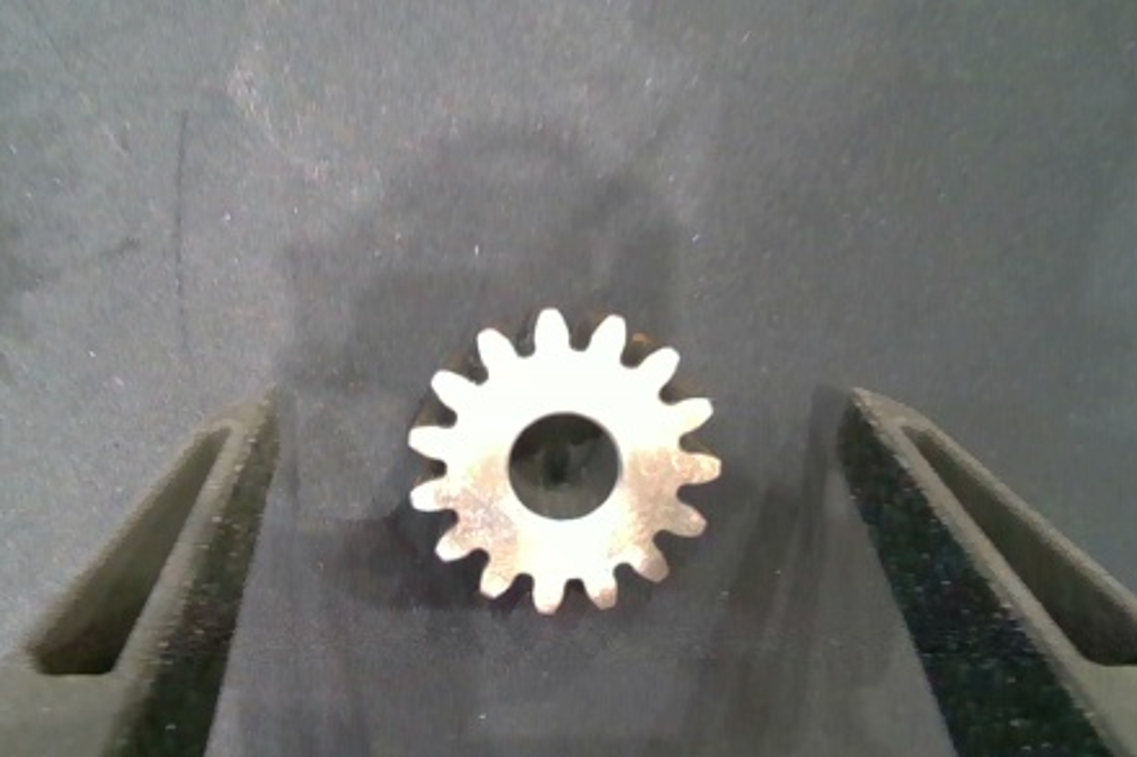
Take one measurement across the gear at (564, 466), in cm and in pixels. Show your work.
Physical span ≈ 3.7 cm
Endpoints: (558, 313), (570, 579)
Apparent span = √((570 − 558)² + (579 − 313)²) = 266 px
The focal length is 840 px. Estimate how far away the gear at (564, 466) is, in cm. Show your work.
Depth = focal length × physical span ÷ apparent span = 840 × 3.7 ÷ 266 = 11.7 cm
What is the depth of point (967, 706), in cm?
9.2
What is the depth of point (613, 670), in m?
0.145
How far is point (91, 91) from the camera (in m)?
0.127
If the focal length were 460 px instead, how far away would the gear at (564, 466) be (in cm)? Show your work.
Depth = focal length × physical span ÷ apparent span = 460 × 3.7 ÷ 266 = 6.4 cm
